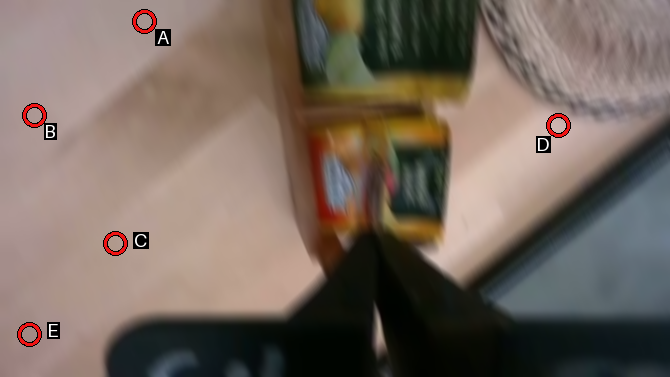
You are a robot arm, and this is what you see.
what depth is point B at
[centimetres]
Somewhere near 17.1cm.

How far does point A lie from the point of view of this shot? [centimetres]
I'd estimate 16.9cm.

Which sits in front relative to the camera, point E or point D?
It looks like point E is nearer.

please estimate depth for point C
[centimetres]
I'd estimate 20.6cm.

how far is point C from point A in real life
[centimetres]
That's roughly 12.9cm.

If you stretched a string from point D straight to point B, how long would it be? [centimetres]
34.2cm or so.

